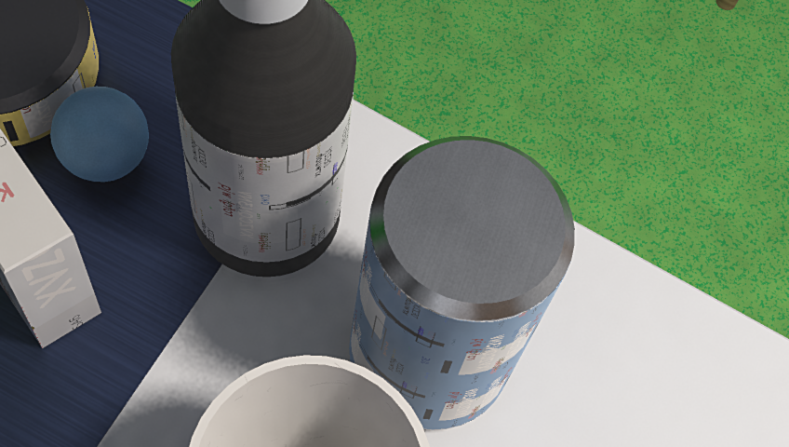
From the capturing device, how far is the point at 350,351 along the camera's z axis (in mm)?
453

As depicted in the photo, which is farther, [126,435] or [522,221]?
[126,435]

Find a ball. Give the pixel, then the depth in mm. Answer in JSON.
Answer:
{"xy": [100, 134], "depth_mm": 455}

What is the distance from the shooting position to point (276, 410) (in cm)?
39.6

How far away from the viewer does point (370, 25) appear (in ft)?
4.91

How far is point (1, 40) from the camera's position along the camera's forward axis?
47.3 cm

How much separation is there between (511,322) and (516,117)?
3.666ft

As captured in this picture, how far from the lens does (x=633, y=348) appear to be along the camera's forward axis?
47.5 centimetres

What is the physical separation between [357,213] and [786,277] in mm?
1020

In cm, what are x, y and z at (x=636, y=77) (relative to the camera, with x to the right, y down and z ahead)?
(32.0, -19.3, 149.8)

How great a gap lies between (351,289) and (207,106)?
13.1cm

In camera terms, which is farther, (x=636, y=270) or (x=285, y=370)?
(x=636, y=270)

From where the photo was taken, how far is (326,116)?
0.38m

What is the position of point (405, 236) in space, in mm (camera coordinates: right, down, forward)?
(3, 4, 352)

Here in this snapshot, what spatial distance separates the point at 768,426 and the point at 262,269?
217 mm

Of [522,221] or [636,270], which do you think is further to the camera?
[636,270]

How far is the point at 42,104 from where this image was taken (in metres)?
0.47

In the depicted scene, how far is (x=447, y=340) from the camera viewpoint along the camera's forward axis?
362 millimetres
